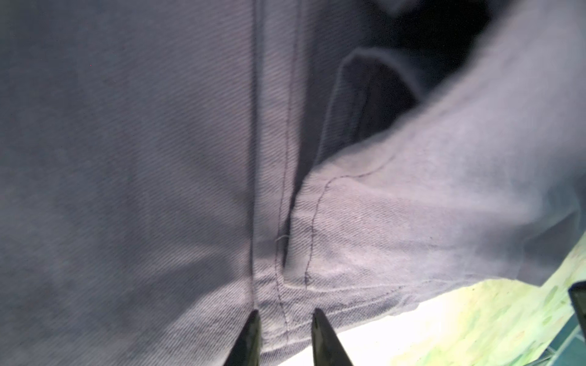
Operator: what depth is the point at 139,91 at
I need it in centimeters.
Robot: 6.6 cm
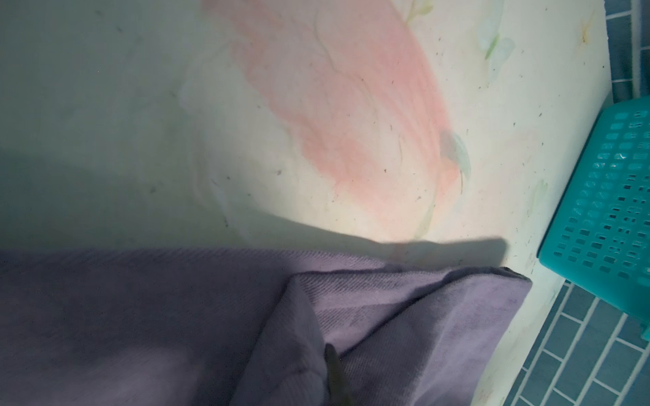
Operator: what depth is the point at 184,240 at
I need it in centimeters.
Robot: 7.8 cm
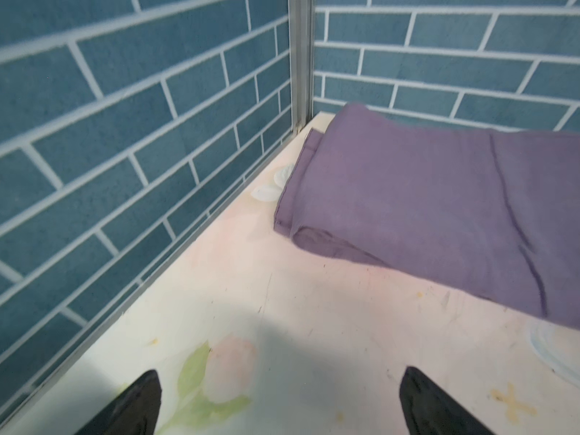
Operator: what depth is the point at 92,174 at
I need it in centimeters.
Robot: 20.6 cm
